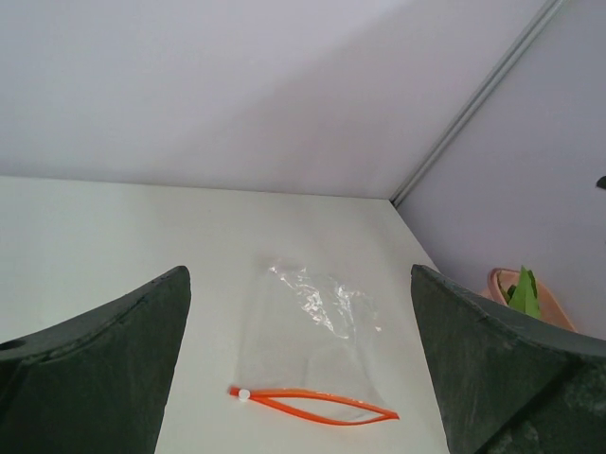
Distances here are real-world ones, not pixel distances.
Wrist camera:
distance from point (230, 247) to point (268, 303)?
0.14 m.
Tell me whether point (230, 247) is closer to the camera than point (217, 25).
No.
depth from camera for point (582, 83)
0.77 m.
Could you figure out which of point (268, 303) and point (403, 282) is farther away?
Point (403, 282).
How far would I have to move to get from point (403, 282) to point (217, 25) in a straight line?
0.66 m.
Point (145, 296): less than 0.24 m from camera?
Yes.
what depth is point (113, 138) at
0.64 m.
